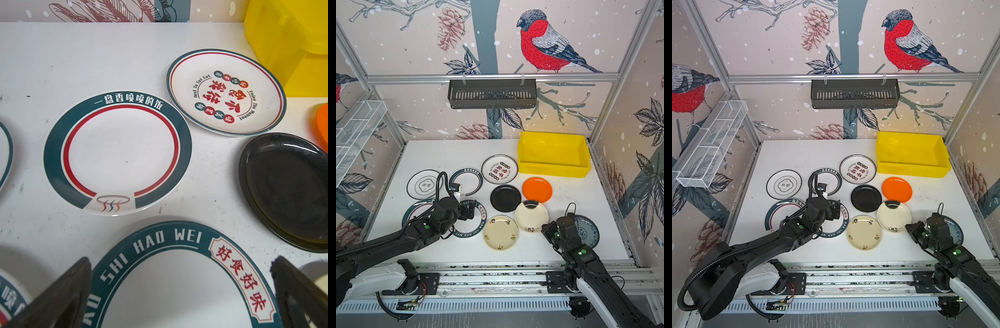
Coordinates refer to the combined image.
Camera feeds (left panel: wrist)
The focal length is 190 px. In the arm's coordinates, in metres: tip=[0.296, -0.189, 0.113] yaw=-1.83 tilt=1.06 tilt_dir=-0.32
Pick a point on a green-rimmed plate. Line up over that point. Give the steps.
Green-rimmed plate: at (166, 238)
Spot straight below the gripper: (166, 279)
Gap right in the image ≈ -0.001 m
Gap up in the image ≈ 0.033 m
Image right, in the arm's axes = (cos(yaw), sin(yaw)) = (cos(-1.83), sin(-1.83)) = (-0.256, -0.967)
Image up, in the arm's axes = (-sin(yaw), cos(yaw)) = (0.967, -0.256)
Move = gap right · image right + gap up · image up = -0.001 · (-0.256, -0.967) + 0.033 · (0.967, -0.256) = (0.032, -0.007) m
Target = tip + move = (0.296, -0.189) + (0.032, -0.007) = (0.328, -0.196) m
Distance to move = √(0.032² + (-0.007)²) = 0.033 m
Lined up before the move (within 0.02 m)? 0.033 ≥ 0.02, so no
